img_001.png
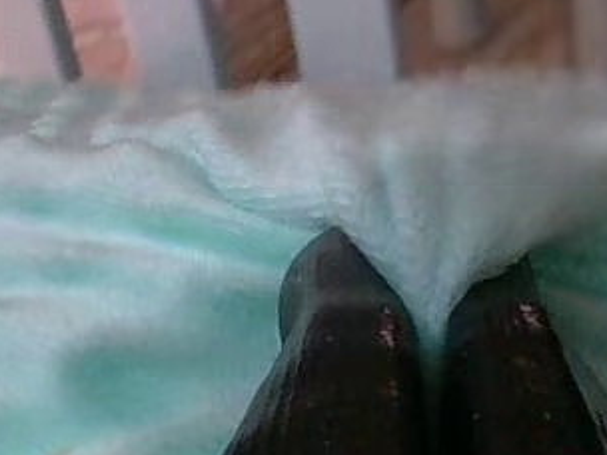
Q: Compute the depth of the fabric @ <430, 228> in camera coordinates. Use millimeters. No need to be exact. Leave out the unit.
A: 84
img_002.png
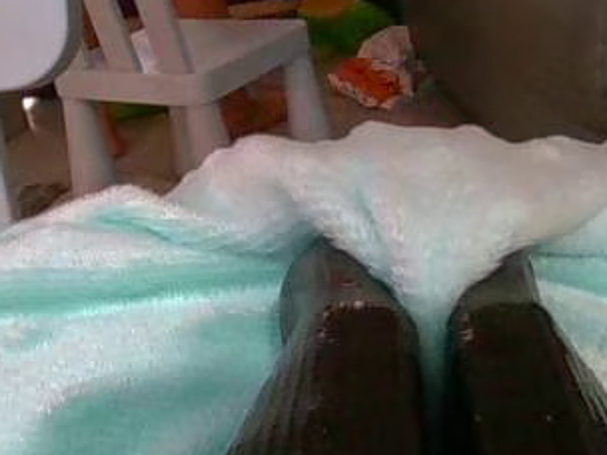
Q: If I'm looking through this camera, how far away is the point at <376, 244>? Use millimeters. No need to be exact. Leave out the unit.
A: 88
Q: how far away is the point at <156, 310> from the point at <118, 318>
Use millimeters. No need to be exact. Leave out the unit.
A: 5
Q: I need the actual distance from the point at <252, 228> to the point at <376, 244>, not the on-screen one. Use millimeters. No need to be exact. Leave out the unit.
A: 22
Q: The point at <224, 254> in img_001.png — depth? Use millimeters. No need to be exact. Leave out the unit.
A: 113
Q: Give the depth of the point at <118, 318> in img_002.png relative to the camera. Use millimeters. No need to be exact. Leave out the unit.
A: 109
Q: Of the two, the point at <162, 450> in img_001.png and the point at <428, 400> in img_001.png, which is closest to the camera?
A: point at <428, 400> in img_001.png
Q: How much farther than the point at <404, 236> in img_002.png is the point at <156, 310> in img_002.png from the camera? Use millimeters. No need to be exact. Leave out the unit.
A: 22
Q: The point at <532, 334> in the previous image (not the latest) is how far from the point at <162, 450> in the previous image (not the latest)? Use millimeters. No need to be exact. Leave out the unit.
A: 51
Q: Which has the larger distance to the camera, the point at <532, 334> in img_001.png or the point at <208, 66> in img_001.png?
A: point at <208, 66> in img_001.png
